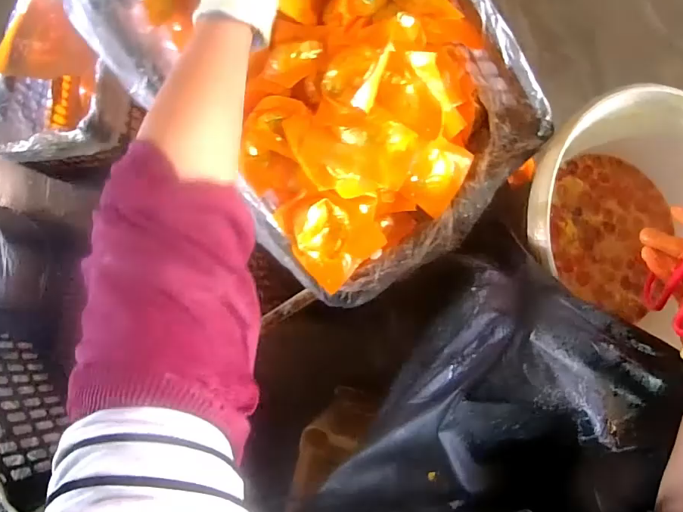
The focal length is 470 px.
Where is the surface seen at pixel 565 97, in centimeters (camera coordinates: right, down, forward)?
(44.7, -30.6, 81.2)

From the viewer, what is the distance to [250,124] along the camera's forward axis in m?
0.421

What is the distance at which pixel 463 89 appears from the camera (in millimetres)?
480

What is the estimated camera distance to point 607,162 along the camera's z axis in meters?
0.624

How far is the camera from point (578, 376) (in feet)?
1.084

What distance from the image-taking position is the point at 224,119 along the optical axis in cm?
29.9

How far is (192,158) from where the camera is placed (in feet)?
0.955

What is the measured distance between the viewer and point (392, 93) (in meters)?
0.417

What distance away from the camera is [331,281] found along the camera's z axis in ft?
1.501

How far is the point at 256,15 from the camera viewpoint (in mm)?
309
